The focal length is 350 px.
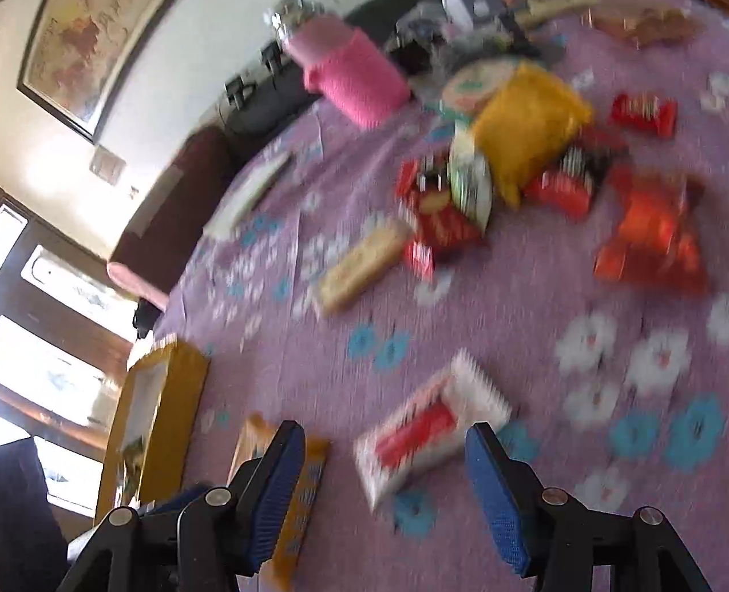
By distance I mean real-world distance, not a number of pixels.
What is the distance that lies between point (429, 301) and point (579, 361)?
0.089 m

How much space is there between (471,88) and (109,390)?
356.2 centimetres

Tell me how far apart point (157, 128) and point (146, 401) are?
2.063 metres

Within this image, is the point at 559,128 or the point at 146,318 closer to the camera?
the point at 559,128

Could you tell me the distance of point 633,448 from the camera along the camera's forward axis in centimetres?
8.7

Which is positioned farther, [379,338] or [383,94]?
[383,94]

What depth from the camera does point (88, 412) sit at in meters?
2.350

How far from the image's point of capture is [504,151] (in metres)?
0.166

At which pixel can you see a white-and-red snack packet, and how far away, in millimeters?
(424, 436), 136 millimeters

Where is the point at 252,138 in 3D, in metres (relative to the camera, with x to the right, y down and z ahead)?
(-0.540, -0.772, 1.525)

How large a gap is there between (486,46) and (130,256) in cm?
145.7

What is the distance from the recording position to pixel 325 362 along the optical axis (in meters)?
0.220

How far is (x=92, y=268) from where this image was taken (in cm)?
272.6

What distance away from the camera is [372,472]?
0.142m

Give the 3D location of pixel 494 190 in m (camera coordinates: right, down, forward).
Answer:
(0.076, -0.065, 0.193)

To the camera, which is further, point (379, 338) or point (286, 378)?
point (286, 378)

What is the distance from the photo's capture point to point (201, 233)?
1535 millimetres

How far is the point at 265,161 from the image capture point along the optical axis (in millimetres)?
634
